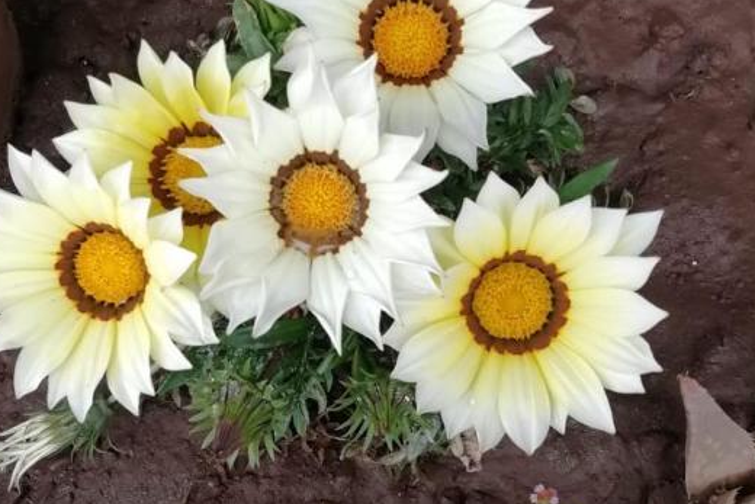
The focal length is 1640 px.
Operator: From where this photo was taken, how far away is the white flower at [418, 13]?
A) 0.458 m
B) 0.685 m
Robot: A
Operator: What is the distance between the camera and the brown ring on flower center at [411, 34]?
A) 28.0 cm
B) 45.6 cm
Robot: B
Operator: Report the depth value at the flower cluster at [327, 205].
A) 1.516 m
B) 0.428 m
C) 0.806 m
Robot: B
